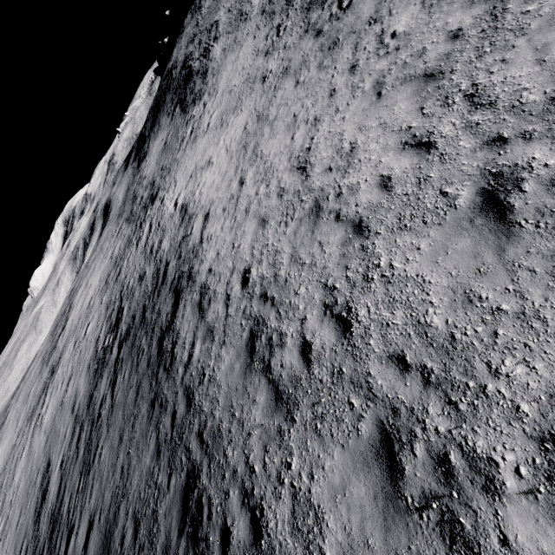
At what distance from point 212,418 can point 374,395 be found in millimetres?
4727

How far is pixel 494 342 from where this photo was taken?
3635 mm

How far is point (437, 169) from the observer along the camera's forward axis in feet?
17.7

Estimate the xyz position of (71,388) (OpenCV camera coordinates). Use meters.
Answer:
(-16.11, 8.72, 21.70)

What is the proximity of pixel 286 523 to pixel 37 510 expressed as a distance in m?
23.3

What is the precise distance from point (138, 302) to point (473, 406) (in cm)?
1734

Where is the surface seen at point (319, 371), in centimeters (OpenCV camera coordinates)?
(83, 185, 545)

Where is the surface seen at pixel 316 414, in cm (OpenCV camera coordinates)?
(71, 254, 514)

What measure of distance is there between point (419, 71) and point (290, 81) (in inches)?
338

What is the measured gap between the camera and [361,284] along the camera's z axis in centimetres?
555

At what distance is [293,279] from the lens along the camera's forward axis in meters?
7.12

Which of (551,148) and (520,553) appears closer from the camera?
(520,553)

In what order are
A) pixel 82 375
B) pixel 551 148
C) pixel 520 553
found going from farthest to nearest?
pixel 82 375 → pixel 551 148 → pixel 520 553

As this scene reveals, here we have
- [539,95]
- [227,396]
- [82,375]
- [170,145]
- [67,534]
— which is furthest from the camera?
[170,145]

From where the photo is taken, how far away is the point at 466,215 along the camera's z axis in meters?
4.61

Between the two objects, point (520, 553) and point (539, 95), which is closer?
point (520, 553)

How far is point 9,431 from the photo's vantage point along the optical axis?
34000mm

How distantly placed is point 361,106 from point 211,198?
906 centimetres

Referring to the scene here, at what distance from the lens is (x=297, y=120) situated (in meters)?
11.2

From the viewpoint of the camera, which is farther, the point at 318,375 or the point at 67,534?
the point at 67,534

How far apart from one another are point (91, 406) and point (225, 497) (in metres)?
14.6

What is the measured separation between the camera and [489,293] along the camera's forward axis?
12.8 feet

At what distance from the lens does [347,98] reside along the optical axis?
29.6ft
